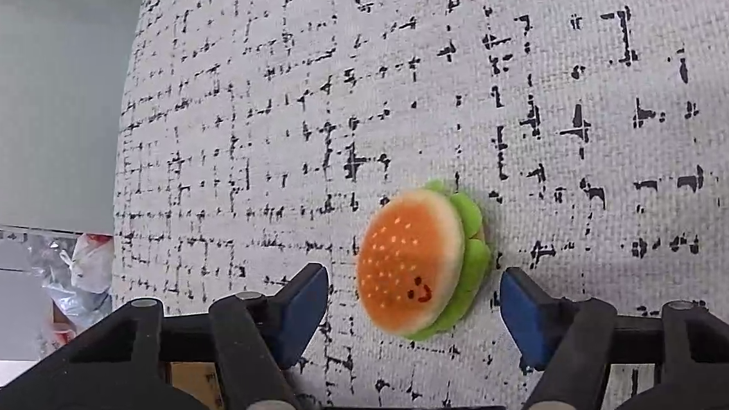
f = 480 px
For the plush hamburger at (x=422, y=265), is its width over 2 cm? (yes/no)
Yes
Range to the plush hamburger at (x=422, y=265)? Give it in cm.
16.1 cm
